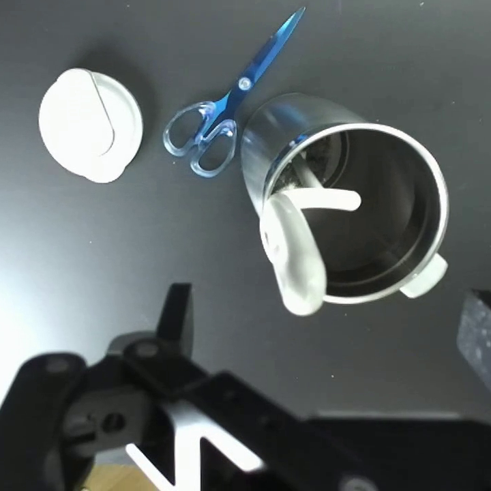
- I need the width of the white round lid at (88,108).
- Approximately 8.8 centimetres.
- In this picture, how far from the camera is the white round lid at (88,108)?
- Approximately 42.1 centimetres.
